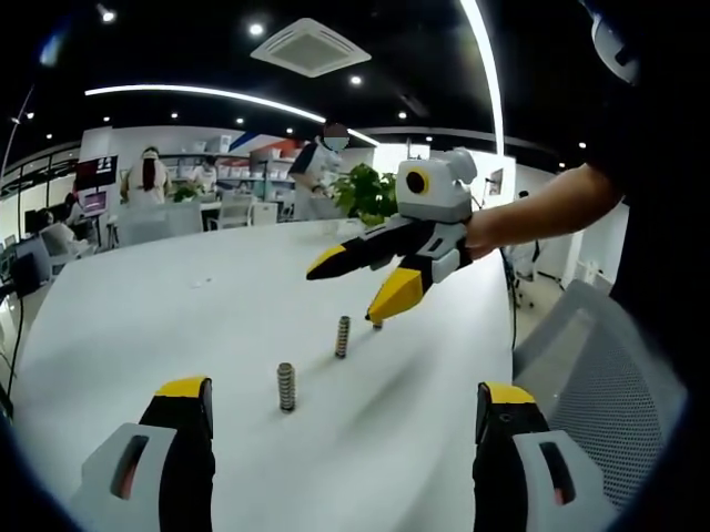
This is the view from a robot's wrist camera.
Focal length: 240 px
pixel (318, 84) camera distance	3.1 metres
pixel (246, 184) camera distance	4.1 metres
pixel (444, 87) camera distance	2.6 metres
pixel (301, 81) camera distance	2.9 metres
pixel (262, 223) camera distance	3.0 metres
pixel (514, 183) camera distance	3.8 metres
